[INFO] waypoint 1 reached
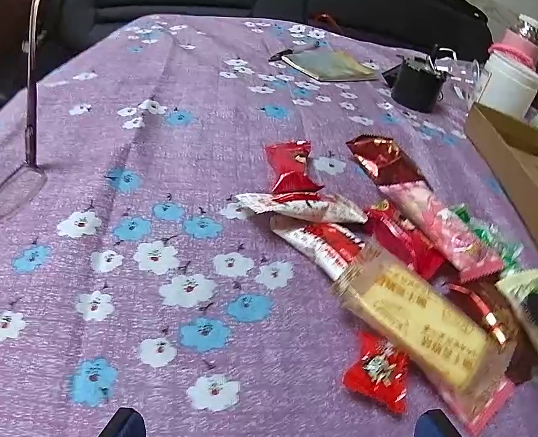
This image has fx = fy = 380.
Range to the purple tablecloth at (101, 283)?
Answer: About 17.9 cm.
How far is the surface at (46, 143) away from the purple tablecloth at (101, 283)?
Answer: About 15.8 cm.
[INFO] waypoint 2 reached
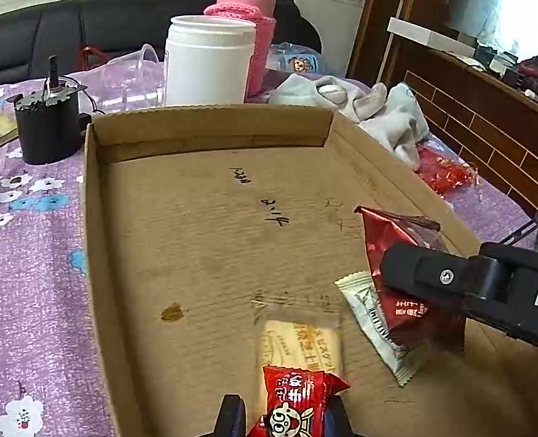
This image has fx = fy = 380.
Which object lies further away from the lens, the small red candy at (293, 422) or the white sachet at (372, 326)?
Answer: I'd go with the white sachet.
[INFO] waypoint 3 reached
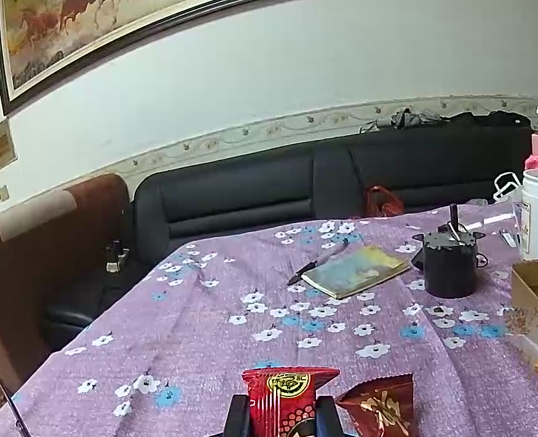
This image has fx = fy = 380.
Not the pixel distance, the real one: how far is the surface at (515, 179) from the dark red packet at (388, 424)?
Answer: About 137.8 cm, straight-line.
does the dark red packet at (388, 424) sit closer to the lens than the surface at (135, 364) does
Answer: yes
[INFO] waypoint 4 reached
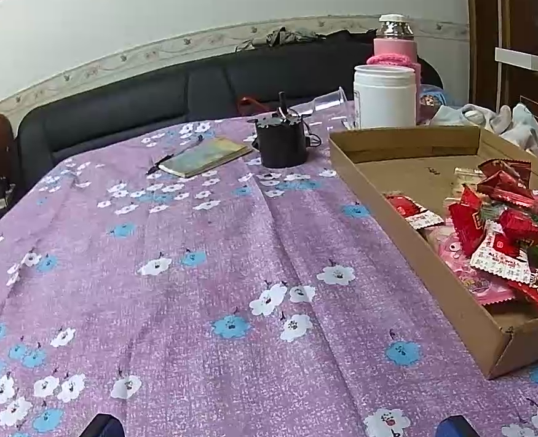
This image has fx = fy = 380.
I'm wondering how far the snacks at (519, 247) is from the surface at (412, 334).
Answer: The distance is about 9.9 cm.
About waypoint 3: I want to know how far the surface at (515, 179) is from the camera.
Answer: Roughly 121.2 cm from the viewpoint.
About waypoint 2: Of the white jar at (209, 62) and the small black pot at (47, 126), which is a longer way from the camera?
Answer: That's the white jar.
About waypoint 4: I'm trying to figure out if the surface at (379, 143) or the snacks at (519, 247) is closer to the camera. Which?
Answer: It's the snacks at (519, 247).
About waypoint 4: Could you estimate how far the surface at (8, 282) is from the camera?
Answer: About 30.7 cm from the camera.
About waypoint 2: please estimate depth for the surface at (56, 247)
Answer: I'd say 19.5 cm.
